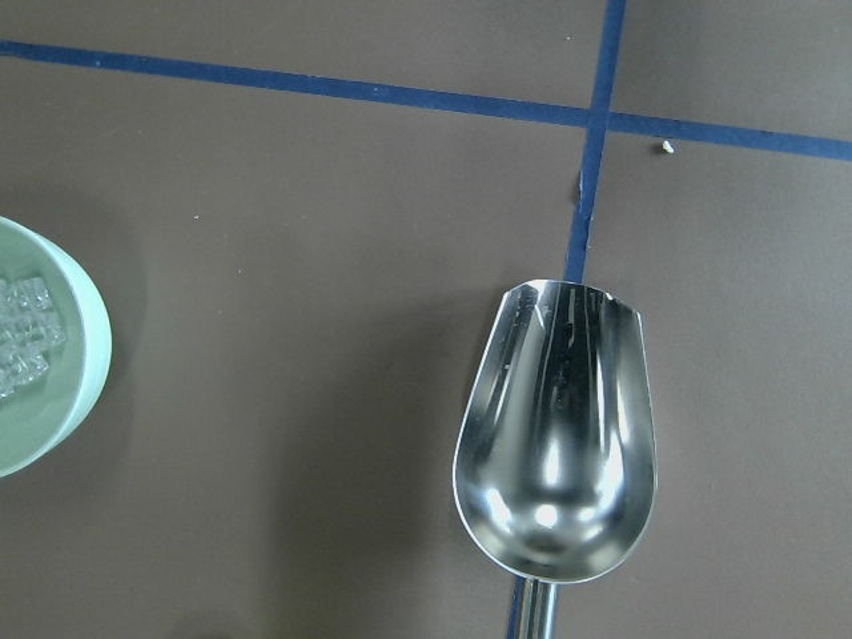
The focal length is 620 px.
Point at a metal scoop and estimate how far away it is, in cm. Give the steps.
Location: (554, 466)
Edge pixels: (455, 459), (654, 459)
Size in the image = 654 - 455 = 199 px
Physical size ≈ 9.8 cm
Distance from the camera = focal length · physical size / size in the image = 620 · 9.8 / 199 = 30.5 cm
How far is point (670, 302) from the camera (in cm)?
33.1
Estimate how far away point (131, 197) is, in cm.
35.5
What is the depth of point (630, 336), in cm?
31.7
